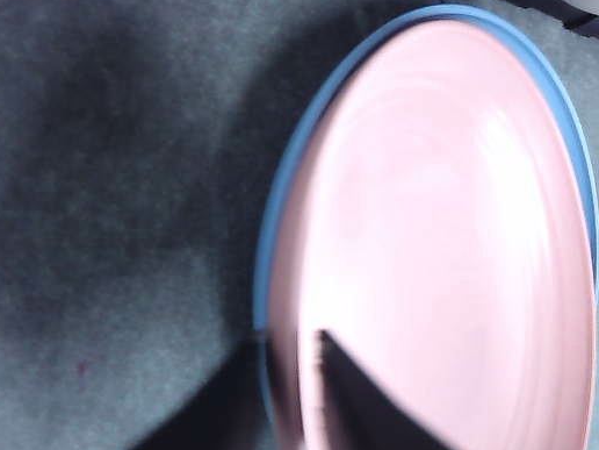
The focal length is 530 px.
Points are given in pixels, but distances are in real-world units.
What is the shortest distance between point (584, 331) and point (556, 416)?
0.041 meters

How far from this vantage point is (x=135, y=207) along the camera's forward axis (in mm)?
145

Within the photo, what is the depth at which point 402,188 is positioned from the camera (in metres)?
0.197

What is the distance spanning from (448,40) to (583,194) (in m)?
0.129

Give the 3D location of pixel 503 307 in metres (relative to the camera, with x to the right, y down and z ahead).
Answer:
(0.094, 0.038, 0.245)

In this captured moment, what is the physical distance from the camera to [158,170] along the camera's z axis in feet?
0.490

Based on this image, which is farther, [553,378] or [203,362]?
[553,378]

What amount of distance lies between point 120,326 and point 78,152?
0.156ft

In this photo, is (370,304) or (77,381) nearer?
(77,381)

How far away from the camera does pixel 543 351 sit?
0.251 m

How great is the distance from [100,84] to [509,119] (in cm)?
16.9

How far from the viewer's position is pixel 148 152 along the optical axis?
5.81 inches

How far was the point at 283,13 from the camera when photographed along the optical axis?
0.175 m

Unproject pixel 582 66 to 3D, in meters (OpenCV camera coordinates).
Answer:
(0.163, -0.091, 0.307)

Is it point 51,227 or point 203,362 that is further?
point 203,362

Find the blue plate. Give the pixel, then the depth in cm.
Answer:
[273, 233], 14.0 cm

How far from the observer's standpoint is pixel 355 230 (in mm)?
176

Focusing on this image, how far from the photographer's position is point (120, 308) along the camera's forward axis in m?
0.144

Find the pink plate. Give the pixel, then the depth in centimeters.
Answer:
(446, 268), 21.9 centimeters
